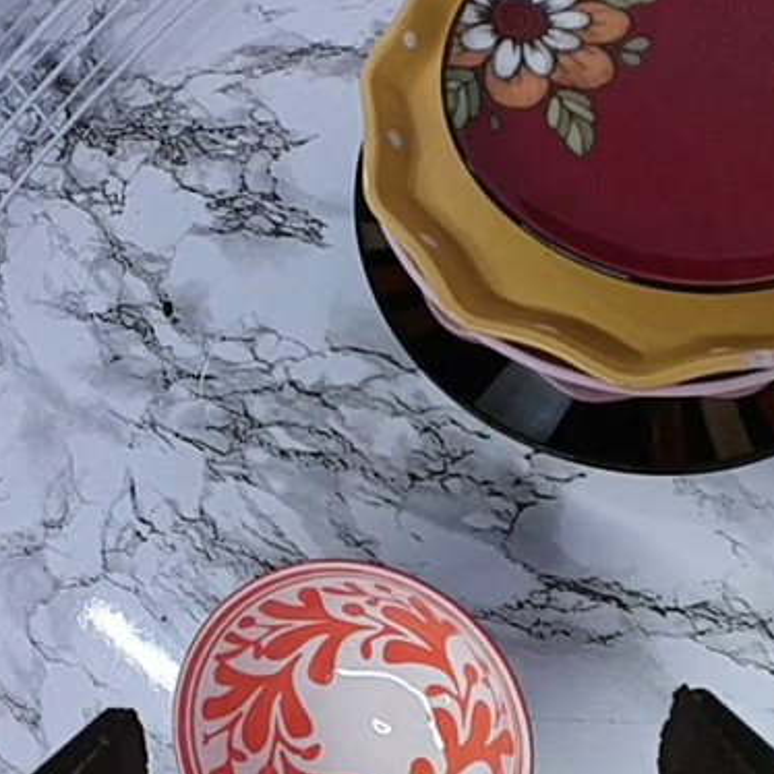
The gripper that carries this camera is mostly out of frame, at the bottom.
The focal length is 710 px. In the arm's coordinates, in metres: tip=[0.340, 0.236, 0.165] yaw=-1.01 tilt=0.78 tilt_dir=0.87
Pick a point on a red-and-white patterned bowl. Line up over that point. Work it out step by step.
Red-and-white patterned bowl: at (354, 729)
Spot straight below the gripper: (502, 668)
Error right in the image ~ -0.059 m
Error up in the image ~ -0.029 m
Image right, in the arm's axes = (cos(yaw), sin(yaw)) = (cos(-1.01), sin(-1.01)) = (0.532, -0.847)
Image up, in the arm's axes = (-sin(yaw), cos(yaw)) = (0.847, 0.532)
Move = error right * image right + error up * image up = -0.059 * (0.532, -0.847) + (-0.029) * (0.847, 0.532) = (-0.056, 0.035) m
New position = tip + move = (0.340, 0.236) + (-0.056, 0.035) = (0.284, 0.271) m
Length of the move = sqrt((-0.056)**2 + 0.035**2) = 0.066 m
Already lined up (within 0.02 m)? 0.066 >= 0.02, so no
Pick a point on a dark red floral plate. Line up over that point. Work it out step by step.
Dark red floral plate: at (686, 87)
Spot straight below the gripper: (502, 668)
Error right in the image ~ 0.070 m
Error up in the image ~ 0.170 m
Image right, in the arm's axes = (cos(yaw), sin(yaw)) = (cos(-1.01), sin(-1.01)) = (0.532, -0.847)
Image up, in the arm's axes = (-sin(yaw), cos(yaw)) = (0.847, 0.532)
Move = error right * image right + error up * image up = 0.070 * (0.532, -0.847) + 0.170 * (0.847, 0.532) = (0.181, 0.031) m
New position = tip + move = (0.340, 0.236) + (0.181, 0.031) = (0.521, 0.267) m
Length of the move = sqrt(0.181**2 + 0.031**2) = 0.184 m
Already lined up (within 0.02 m)? 0.184 >= 0.02, so no
